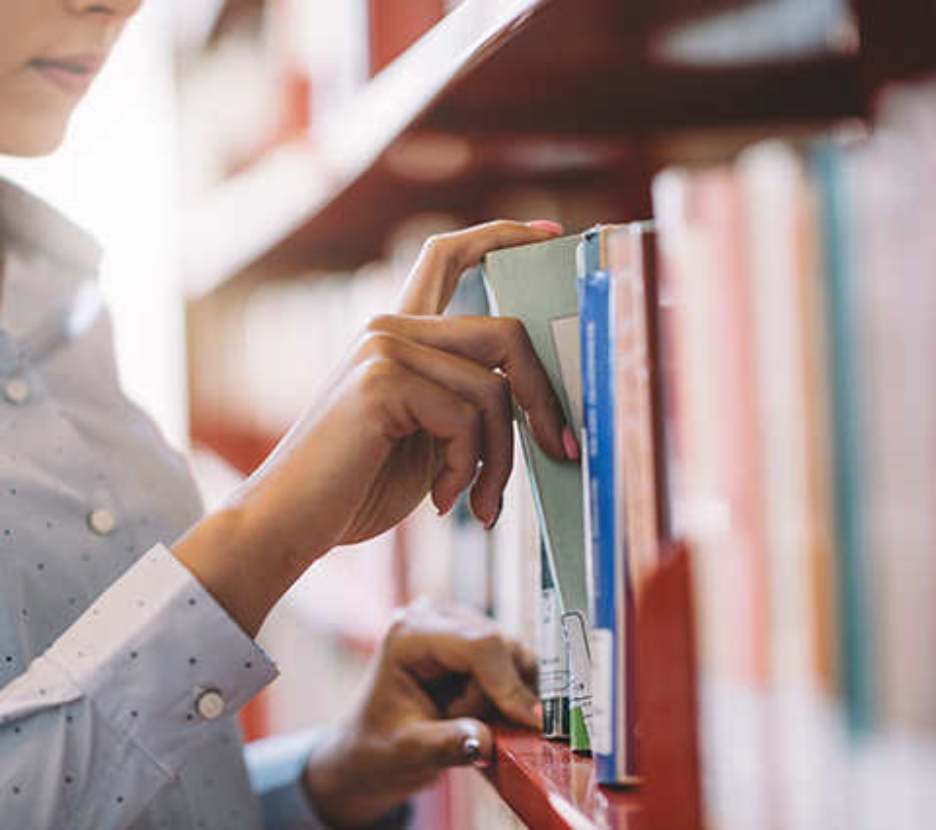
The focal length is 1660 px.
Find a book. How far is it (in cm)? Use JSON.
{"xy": [605, 515], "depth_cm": 58.3}
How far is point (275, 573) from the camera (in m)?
0.62
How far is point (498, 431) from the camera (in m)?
0.64
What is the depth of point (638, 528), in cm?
56.7
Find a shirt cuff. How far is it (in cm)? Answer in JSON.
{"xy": [162, 659], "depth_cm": 63.1}
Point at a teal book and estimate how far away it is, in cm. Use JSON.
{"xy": [845, 439], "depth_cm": 49.9}
